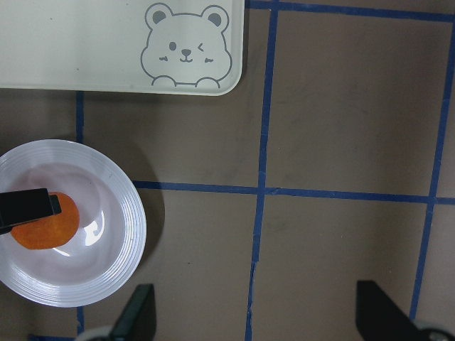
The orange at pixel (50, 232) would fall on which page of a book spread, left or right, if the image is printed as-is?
left
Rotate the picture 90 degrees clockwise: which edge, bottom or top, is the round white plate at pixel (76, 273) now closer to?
top
